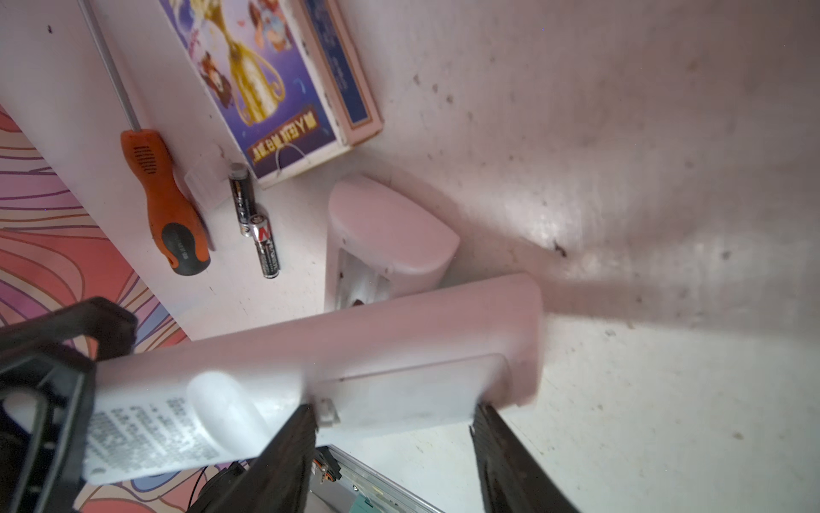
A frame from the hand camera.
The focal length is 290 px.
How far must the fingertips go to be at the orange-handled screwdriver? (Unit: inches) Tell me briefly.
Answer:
It's 8.0 inches.
